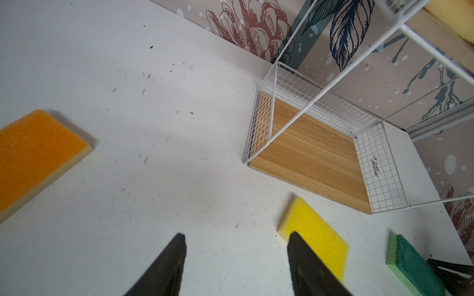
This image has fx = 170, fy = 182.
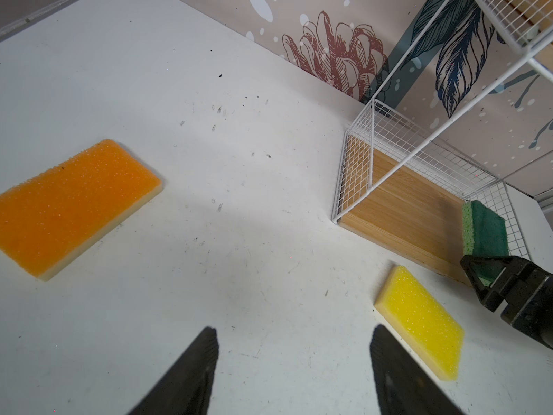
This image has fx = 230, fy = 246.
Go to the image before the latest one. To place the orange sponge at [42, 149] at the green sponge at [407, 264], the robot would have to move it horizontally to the right in the image.
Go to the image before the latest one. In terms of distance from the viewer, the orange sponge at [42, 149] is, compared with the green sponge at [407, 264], closer.
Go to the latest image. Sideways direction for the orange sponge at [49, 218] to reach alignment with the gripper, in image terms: right.
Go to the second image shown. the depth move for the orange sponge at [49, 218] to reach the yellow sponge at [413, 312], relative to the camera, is farther
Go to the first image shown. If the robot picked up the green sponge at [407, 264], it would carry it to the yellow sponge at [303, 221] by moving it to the left in the frame.
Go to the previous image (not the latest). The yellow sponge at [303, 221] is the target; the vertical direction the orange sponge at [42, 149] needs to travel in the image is down.
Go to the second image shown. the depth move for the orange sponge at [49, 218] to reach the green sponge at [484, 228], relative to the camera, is farther
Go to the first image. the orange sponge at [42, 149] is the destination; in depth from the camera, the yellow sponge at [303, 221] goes closer
